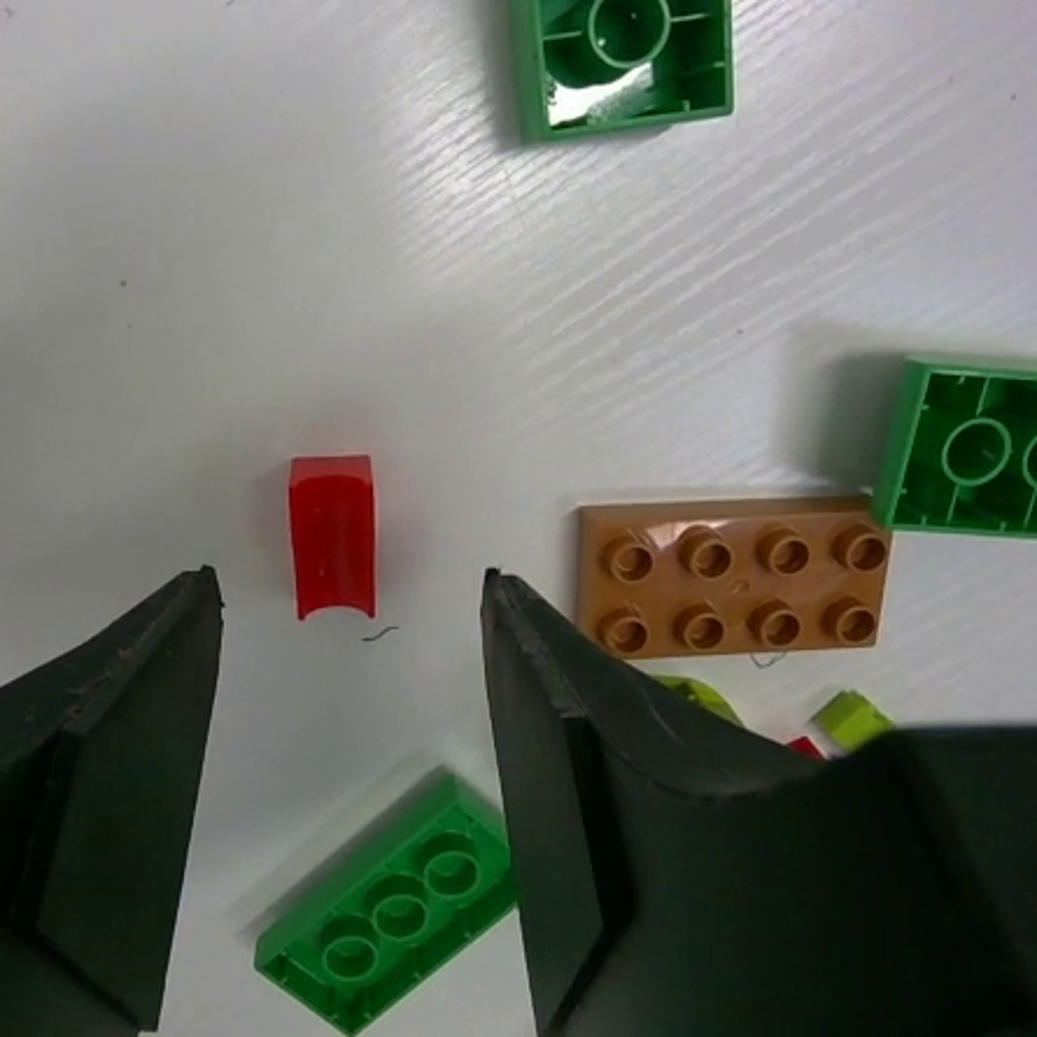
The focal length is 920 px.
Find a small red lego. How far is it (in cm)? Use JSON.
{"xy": [332, 537], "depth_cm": 17.8}
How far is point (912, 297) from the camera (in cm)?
18.0
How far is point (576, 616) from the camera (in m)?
0.194
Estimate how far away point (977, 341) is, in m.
0.184
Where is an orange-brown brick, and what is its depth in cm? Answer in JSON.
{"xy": [735, 576], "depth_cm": 18.6}
